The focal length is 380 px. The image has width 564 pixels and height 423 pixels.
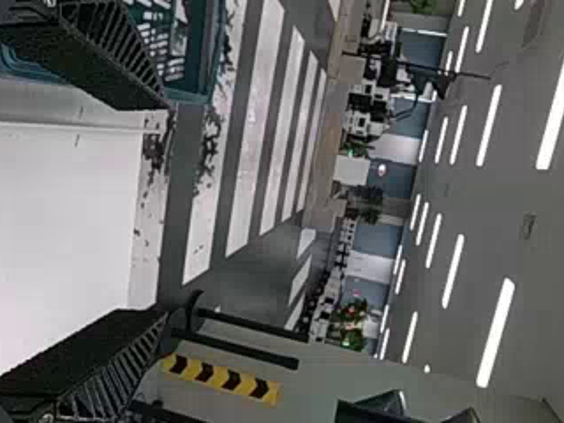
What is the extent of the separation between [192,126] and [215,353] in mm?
1553

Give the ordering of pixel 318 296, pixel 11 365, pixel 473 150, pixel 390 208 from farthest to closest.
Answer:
pixel 390 208 → pixel 318 296 → pixel 473 150 → pixel 11 365

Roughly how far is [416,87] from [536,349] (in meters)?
4.387

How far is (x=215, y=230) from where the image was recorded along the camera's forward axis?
9.940 ft

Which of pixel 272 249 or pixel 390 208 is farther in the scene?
pixel 390 208

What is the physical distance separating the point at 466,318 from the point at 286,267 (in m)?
2.770

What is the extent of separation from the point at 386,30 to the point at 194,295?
7.771 metres

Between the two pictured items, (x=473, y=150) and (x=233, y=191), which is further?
(x=473, y=150)

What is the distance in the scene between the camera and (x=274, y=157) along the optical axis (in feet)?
13.675

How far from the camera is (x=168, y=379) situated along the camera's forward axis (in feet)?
8.519

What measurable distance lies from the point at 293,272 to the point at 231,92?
4718 millimetres

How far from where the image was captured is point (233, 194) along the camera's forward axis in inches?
127.13

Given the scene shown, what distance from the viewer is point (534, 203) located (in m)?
3.590

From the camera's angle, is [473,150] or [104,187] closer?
[104,187]

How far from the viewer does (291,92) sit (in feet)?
14.270

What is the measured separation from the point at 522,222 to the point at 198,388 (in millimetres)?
3460

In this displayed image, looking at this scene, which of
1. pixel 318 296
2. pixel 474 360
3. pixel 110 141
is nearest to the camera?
pixel 110 141

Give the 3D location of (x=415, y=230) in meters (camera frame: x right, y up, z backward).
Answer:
(4.210, -0.585, -11.848)

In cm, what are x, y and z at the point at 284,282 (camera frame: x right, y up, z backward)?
(5.3, -118.0, -634.0)

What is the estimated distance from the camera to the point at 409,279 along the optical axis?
10491 mm

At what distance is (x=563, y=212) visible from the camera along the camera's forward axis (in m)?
3.021

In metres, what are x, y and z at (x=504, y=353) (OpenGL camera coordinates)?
(2.169, -1.384, -3.574)

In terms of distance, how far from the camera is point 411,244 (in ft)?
38.481
